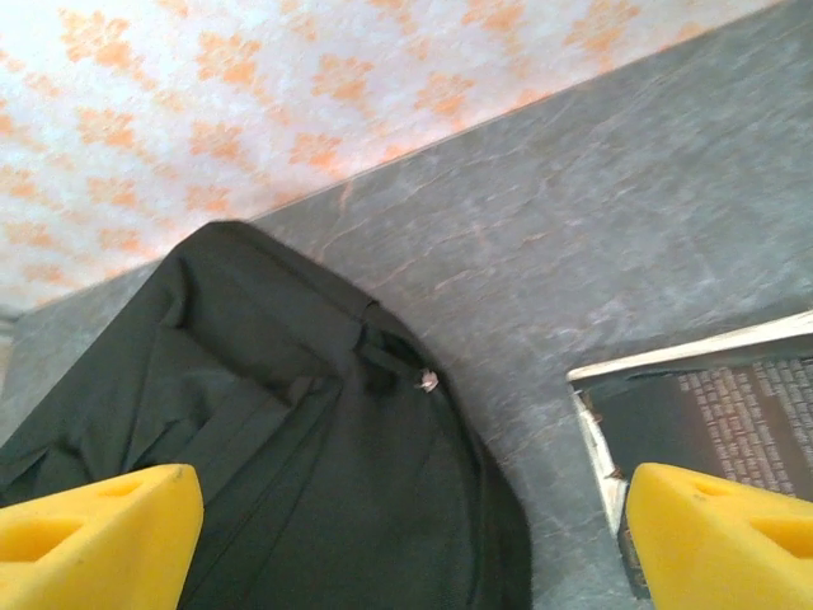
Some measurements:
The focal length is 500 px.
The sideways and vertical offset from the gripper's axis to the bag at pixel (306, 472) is 2.7 inches to the left and 6.7 inches down.
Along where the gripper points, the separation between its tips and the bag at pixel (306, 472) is 6.9 inches.
